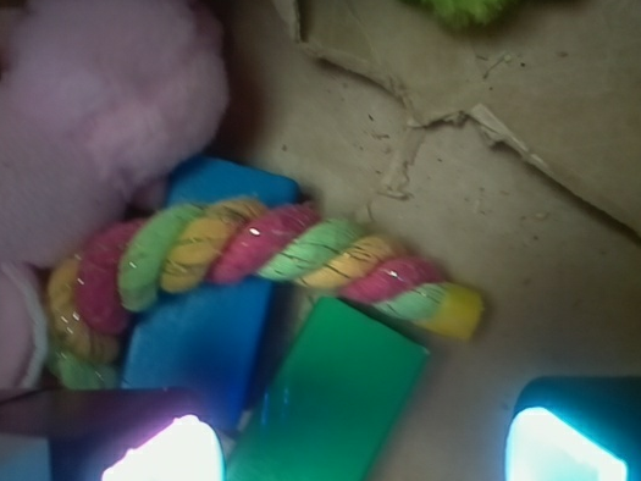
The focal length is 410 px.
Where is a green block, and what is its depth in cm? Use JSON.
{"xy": [319, 440], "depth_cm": 9.8}
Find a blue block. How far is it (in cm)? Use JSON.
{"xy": [209, 330], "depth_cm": 10.1}
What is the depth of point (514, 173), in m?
0.12
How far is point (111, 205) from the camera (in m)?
0.09
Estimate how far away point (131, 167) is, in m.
0.09
